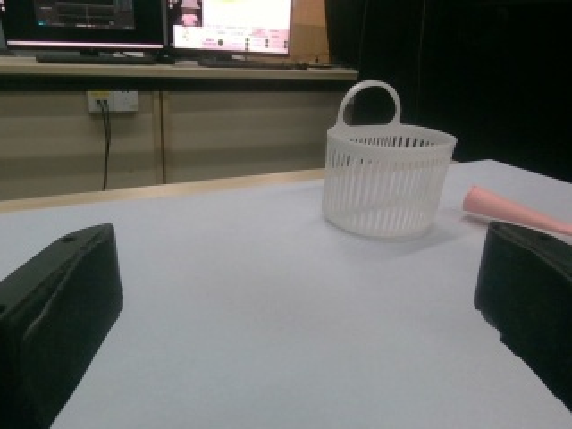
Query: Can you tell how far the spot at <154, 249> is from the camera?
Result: 336 mm
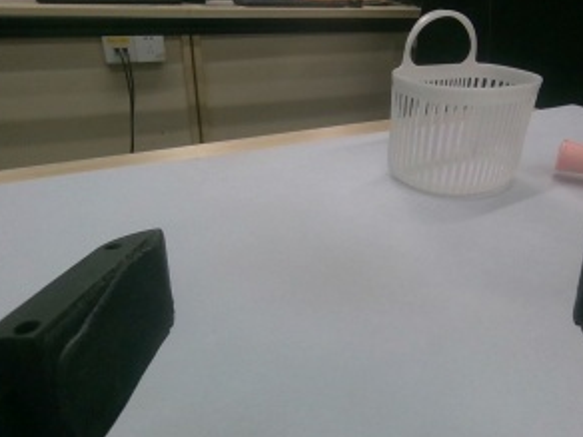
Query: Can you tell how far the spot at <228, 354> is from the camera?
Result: 217 mm
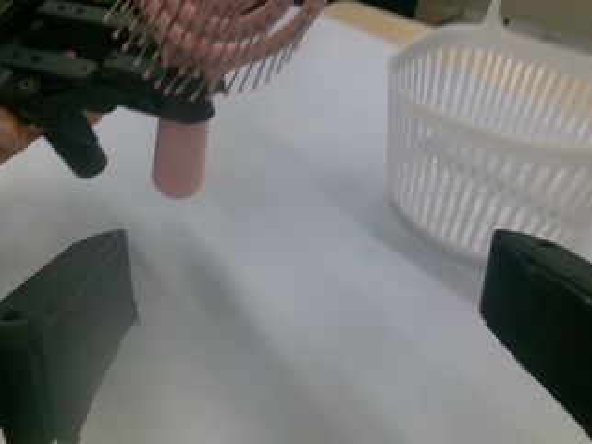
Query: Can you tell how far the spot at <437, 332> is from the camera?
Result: 224 mm
